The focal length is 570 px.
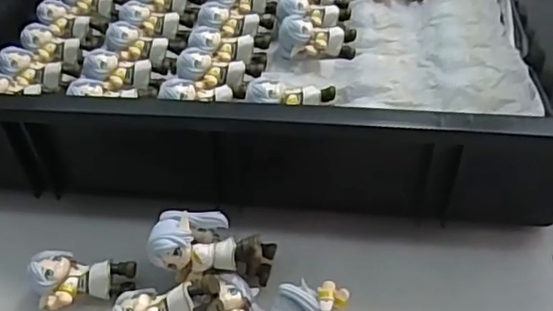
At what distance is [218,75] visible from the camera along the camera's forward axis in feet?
1.379

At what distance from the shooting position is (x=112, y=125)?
0.393 m

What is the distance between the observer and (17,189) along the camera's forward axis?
0.413m

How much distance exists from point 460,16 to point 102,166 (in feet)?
1.053

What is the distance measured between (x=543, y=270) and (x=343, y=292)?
0.127 m

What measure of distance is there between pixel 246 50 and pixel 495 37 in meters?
0.196

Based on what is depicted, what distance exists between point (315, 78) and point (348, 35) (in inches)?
2.12

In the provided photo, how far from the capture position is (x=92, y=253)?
14.81 inches

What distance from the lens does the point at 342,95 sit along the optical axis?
426 mm

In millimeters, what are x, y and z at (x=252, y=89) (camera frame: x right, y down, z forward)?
(-17, -44, 392)

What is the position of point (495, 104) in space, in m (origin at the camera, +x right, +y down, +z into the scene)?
(0.152, -0.035, 0.413)

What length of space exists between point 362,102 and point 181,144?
0.444ft

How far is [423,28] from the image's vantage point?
49.4cm

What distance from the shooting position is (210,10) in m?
0.476

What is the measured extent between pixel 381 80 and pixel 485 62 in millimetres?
76

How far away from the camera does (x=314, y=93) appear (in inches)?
15.76

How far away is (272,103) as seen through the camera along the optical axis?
39.1cm

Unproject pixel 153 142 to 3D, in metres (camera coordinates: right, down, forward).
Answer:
(-0.088, -0.009, 0.402)
